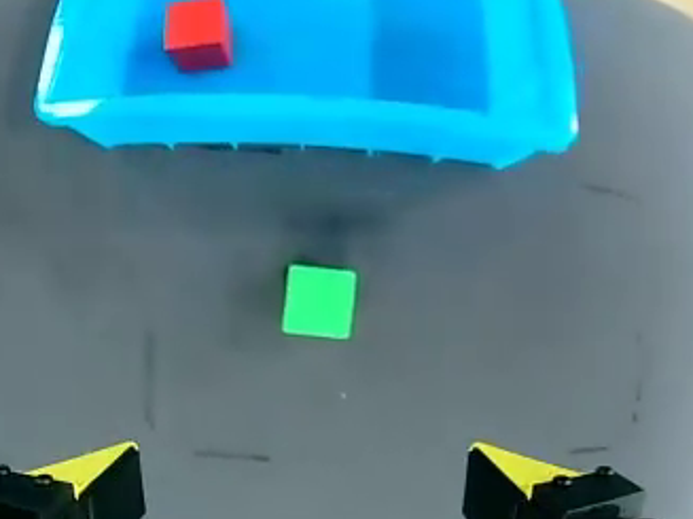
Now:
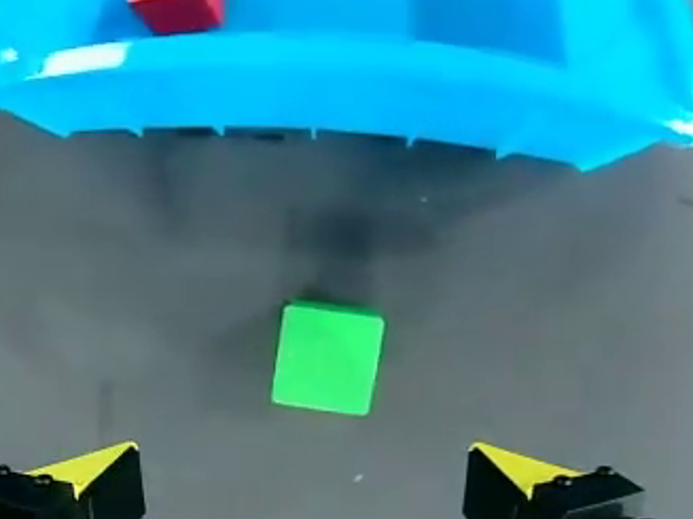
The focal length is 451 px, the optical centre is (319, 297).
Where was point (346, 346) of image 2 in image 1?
[331, 291]
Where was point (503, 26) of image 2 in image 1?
[442, 61]
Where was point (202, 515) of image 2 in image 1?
[224, 435]
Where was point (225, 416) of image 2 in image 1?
[242, 353]
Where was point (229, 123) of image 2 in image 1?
[242, 141]
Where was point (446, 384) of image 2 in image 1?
[401, 323]
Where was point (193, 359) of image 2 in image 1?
[218, 311]
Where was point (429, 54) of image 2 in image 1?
[380, 106]
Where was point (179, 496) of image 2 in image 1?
[206, 421]
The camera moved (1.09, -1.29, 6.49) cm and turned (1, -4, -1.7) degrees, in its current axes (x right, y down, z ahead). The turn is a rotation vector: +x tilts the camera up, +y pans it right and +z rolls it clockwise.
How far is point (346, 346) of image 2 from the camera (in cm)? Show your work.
In image 1: (331, 291)
Lens distortion: small
With the camera's turn undone = (331, 291) rotated by (-1, 4, 1.7) degrees = (363, 300)
Shift in y = 300 − 346 = -46 px
Pixels from centre = 300 − 297 = 3 px
Depth = (focal length × move down − pixels from centre × move ahead) ÷ shift = (451 × (-1.29) − 3 × 6.49) ÷ (-46) = (-581.79 − 19.47) ÷ (-46) = -601.26 ÷ (-46) = 13.1 cm
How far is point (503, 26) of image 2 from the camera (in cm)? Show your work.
In image 1: (442, 61)
Lens distortion: too large to triangulate
Estimated depth ≈ 14.8 cm
